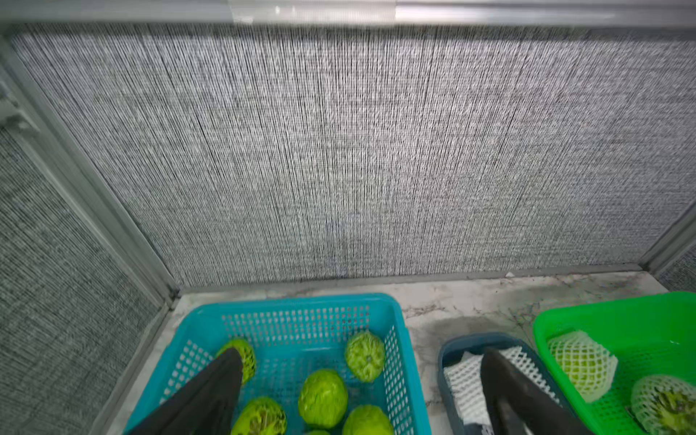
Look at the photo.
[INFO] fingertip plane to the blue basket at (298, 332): 9.4 in
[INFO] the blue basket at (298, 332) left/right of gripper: left
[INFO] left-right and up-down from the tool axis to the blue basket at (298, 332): 4.0 in left / 10.7 in down
